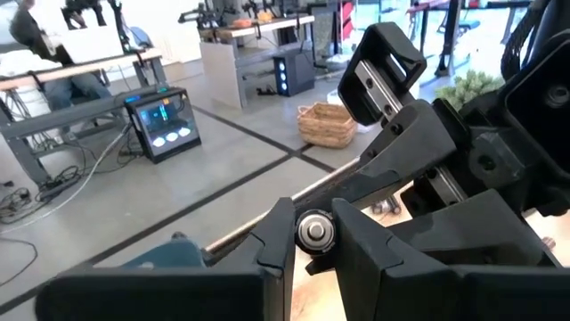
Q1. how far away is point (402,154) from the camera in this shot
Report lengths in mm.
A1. 128mm

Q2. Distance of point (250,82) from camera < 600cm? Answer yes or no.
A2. yes

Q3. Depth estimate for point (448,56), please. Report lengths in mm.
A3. 3694mm

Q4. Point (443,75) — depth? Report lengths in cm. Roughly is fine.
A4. 356cm

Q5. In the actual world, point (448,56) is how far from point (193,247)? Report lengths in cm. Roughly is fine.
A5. 427cm

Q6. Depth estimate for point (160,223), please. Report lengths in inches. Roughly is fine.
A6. 70in

